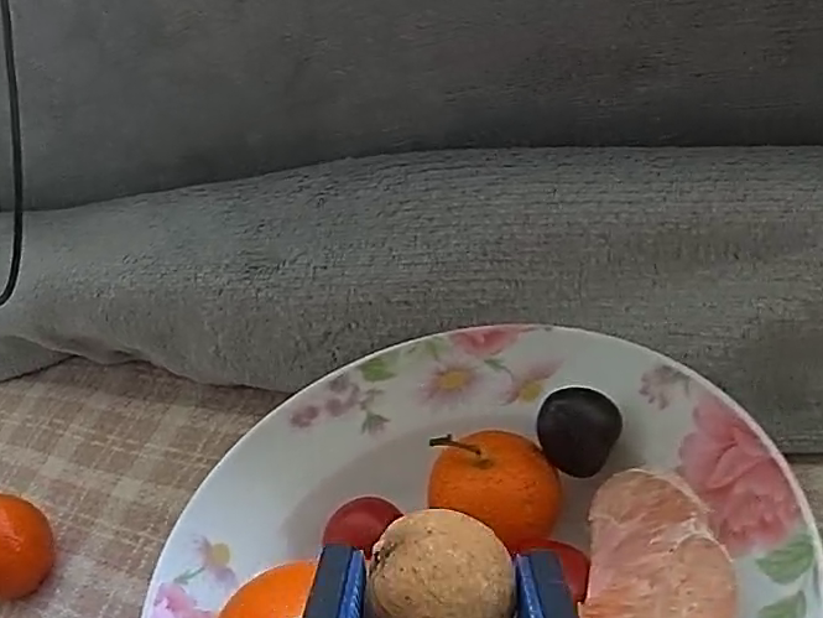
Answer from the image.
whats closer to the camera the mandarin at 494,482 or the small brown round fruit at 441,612 the small brown round fruit
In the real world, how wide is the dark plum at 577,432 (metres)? roughly 0.023 m
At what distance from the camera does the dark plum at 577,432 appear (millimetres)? roughly 201 mm
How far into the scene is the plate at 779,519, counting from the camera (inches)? roughly 6.8 in
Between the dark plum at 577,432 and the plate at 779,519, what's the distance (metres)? roughly 0.059 m
